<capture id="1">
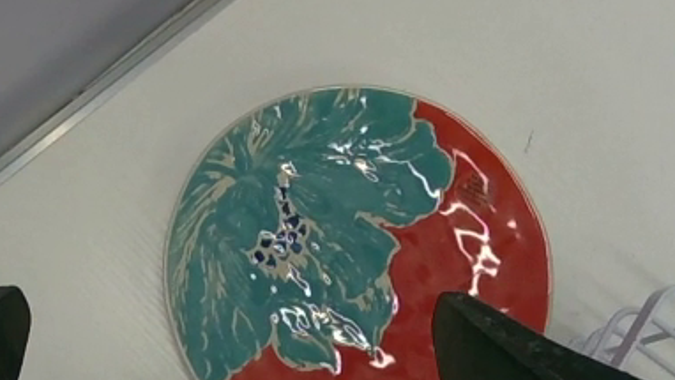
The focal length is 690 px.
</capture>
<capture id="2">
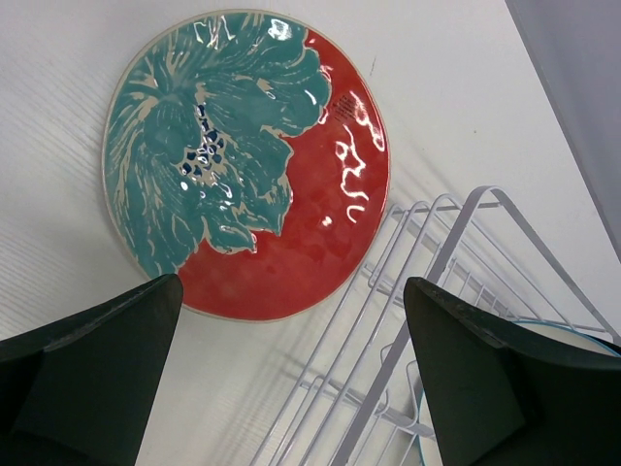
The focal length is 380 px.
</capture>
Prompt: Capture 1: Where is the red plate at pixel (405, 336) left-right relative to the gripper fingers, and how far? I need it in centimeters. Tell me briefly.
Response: Something like 8.8 centimetres to the right.

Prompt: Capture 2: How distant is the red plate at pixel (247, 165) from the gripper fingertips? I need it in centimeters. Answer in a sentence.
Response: It's 14.7 centimetres.

